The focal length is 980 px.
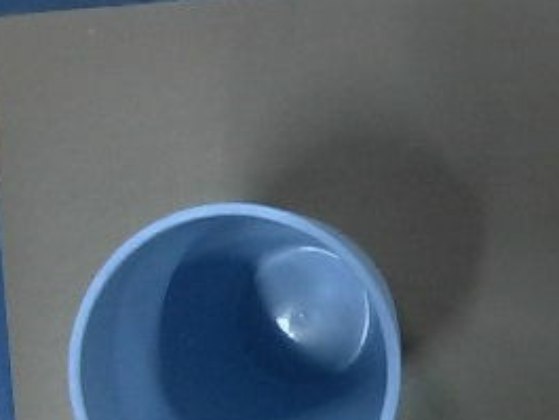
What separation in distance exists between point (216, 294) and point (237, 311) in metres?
0.01

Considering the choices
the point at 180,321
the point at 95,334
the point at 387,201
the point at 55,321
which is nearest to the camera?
the point at 95,334

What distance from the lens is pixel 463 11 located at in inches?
11.89

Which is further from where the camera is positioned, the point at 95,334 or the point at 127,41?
the point at 127,41

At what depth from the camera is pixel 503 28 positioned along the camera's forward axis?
300 mm

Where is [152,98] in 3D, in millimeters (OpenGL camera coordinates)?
(-40, 36, -321)

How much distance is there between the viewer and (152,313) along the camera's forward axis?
0.879 ft

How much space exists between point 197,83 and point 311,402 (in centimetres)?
10.7

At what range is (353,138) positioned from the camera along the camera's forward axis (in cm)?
30.9

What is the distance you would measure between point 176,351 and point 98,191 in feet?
0.22

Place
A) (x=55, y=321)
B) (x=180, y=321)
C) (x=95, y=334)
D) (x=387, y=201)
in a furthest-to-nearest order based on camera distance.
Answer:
(x=55, y=321) → (x=387, y=201) → (x=180, y=321) → (x=95, y=334)

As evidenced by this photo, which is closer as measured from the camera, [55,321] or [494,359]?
[494,359]

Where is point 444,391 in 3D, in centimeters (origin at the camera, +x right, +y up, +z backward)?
(5.2, -5.8, -30.7)

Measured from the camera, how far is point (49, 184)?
32.8cm

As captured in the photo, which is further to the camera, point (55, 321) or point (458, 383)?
point (55, 321)

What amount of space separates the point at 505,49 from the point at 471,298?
0.08m

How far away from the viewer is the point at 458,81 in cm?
30.3

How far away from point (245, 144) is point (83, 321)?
0.344 feet

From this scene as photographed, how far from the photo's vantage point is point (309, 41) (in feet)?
1.02

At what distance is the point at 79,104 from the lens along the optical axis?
32.5cm

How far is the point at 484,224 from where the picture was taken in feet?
0.99

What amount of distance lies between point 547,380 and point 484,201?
0.06 meters

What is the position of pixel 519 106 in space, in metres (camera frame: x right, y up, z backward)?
(0.075, 0.033, -0.300)
